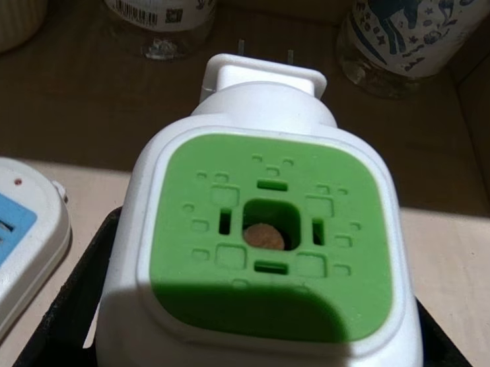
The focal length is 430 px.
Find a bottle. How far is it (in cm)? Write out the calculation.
Location: (159, 27)
Edge pixels: (111, 30), (210, 30)
Size in pixels = 210 - 111 = 99 px
Actual size ≈ 5.8 cm
Depth = focal length * actual size / size in pixels = 430 * 5.8 / 99 = 25.2 cm
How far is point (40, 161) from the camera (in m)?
0.214
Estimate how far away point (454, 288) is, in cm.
22.0
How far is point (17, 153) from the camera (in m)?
0.214
